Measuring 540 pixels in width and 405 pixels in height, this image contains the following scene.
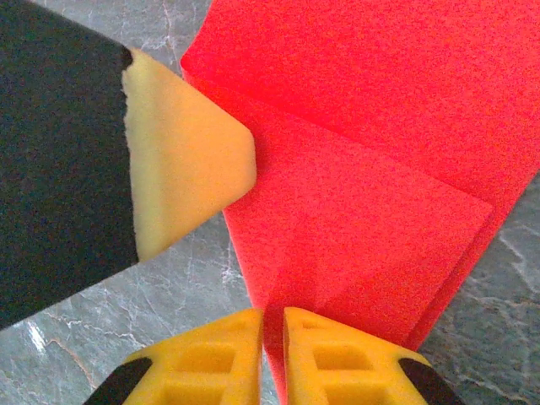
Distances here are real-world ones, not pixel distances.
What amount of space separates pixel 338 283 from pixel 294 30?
2.61 inches

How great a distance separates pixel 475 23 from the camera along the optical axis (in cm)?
6.7

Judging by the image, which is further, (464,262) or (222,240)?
(222,240)

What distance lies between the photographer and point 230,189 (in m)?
0.07

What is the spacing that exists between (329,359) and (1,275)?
62mm

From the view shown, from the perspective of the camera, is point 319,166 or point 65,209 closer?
point 65,209

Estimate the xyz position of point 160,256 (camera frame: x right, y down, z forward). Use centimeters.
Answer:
(-4.2, 2.1, 12.3)

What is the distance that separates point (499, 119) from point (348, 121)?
3.1cm

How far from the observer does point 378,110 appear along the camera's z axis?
0.250 ft

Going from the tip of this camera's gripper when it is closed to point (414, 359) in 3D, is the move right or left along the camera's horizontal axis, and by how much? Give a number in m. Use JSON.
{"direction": "right", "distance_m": 0.027}

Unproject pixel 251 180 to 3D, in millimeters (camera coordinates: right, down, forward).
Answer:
(-6, -5, 83)

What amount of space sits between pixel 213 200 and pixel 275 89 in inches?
1.55

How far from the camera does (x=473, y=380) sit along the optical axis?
7.2 cm

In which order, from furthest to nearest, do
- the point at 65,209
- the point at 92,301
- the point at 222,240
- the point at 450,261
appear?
the point at 92,301 > the point at 222,240 > the point at 450,261 > the point at 65,209

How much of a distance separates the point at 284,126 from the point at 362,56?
0.03m

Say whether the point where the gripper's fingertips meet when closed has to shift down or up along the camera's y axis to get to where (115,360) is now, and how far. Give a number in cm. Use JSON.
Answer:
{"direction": "down", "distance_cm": 3.5}

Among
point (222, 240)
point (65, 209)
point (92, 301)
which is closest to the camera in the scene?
point (65, 209)

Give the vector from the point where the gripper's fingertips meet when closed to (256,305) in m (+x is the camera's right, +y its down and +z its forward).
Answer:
(-0.005, -0.004, 0.004)

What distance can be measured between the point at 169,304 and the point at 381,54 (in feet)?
0.35

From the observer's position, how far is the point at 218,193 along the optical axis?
70 mm

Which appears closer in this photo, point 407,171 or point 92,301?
point 407,171

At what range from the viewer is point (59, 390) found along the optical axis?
0.17 metres

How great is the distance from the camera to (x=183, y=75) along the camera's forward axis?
4.27 inches

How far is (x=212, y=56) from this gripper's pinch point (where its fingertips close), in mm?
82

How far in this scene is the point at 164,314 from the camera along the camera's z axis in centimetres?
12.4

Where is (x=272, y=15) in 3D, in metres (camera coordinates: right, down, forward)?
(0.000, -0.050, 0.089)

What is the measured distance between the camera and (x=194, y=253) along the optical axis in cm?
11.4
